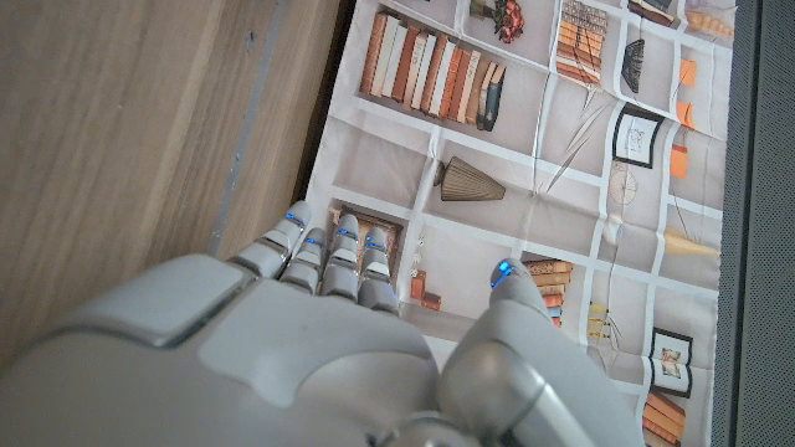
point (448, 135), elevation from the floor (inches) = 9
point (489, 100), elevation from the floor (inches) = 12
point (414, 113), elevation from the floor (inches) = 7
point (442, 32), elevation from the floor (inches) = 7
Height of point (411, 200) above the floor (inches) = 8
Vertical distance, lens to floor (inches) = 4
